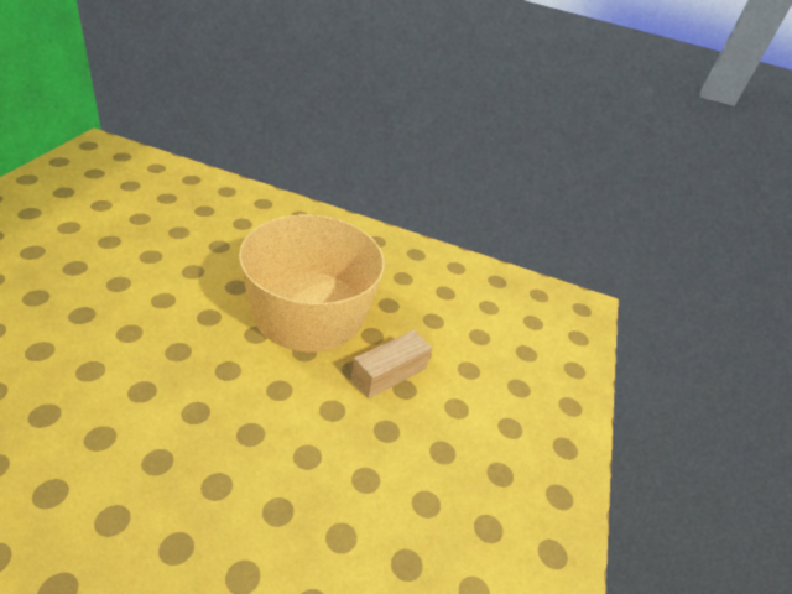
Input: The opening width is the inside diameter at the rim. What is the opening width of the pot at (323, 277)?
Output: 13 centimeters
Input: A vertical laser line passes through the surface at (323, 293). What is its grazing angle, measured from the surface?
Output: 90°
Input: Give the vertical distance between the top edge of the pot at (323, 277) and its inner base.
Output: 7 centimeters
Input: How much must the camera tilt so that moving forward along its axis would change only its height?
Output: 49°
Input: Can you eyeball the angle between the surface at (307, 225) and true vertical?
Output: 7°
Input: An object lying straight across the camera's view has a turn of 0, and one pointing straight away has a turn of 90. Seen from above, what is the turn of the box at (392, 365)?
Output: 38°
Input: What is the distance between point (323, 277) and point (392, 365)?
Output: 16 centimeters
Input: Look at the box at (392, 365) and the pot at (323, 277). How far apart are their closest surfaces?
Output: 3 centimeters
